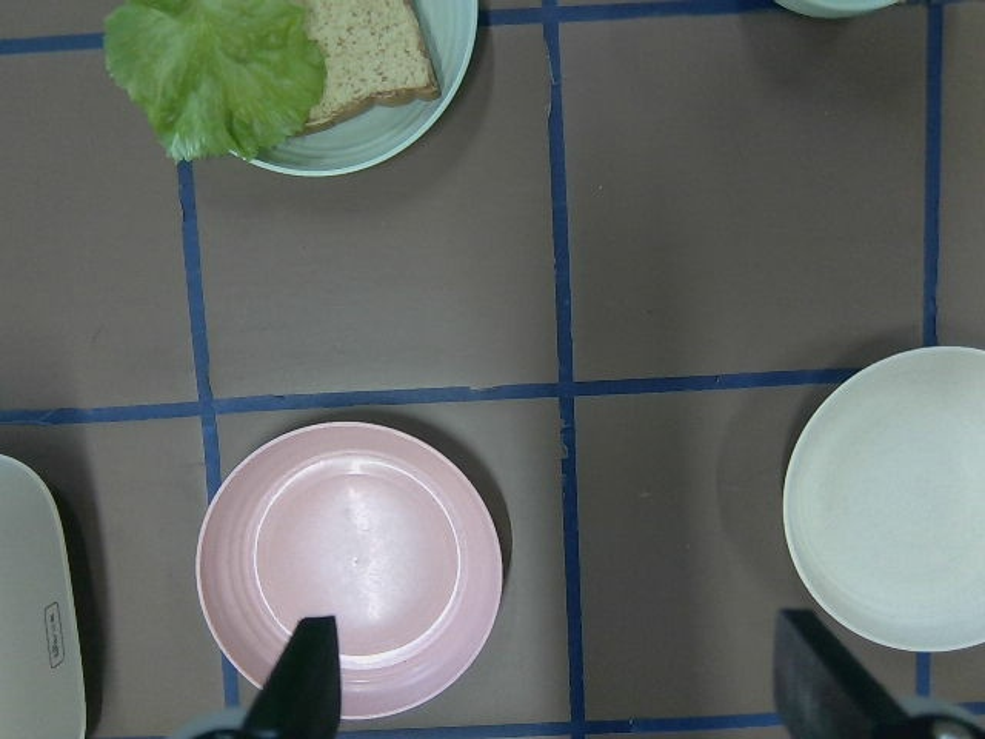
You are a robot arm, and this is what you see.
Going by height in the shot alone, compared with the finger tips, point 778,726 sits lower.
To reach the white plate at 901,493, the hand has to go right.
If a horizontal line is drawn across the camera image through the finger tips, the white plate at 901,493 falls above it.
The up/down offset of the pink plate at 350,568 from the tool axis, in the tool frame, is 11.6 centimetres down.
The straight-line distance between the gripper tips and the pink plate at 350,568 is 36.3 centimetres.
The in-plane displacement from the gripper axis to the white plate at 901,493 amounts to 25.8 centimetres to the right and 6.1 centimetres down.
